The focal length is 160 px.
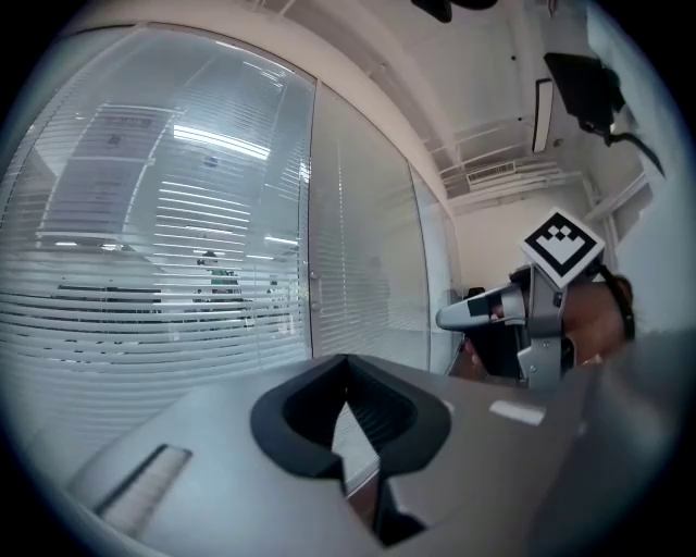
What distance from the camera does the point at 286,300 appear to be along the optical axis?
0.399 m

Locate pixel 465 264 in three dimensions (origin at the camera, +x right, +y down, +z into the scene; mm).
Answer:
(1851, -198, 2193)

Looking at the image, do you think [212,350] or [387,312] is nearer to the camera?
[212,350]

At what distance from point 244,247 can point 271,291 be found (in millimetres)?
121

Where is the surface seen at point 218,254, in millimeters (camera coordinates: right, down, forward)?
(-274, -51, 299)

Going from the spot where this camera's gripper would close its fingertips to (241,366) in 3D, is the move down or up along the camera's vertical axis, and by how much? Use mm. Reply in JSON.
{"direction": "down", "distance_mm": 143}

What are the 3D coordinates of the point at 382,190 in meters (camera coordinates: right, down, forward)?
(0.187, -0.444, 0.770)

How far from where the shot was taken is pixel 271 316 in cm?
36.7

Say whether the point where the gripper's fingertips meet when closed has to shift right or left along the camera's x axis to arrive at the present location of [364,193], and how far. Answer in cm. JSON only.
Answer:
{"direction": "right", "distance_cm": 7.5}

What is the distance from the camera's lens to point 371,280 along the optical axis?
625 millimetres

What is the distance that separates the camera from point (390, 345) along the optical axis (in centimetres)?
68.1

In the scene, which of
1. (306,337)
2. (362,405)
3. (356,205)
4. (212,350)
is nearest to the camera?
(362,405)

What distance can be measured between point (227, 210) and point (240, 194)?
0.185 ft

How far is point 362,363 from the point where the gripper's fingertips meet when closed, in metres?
0.020

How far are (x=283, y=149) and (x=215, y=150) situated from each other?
0.664ft

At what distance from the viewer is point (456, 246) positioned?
2.061 meters

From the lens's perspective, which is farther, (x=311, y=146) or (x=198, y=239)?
(x=311, y=146)

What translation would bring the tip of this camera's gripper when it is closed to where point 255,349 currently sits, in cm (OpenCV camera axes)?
(-21.4, 11.1, 21.9)

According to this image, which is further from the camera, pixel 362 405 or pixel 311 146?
pixel 311 146

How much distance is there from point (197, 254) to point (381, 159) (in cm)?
98.2

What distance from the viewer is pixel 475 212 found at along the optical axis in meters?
2.108

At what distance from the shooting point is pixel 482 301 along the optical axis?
0.429ft

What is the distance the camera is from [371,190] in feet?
2.287

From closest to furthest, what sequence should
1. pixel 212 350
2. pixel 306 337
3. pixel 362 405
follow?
pixel 362 405
pixel 212 350
pixel 306 337

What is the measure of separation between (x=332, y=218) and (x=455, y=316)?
18.27 inches

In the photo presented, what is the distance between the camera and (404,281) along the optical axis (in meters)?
0.809

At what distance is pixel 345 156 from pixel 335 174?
14.5cm
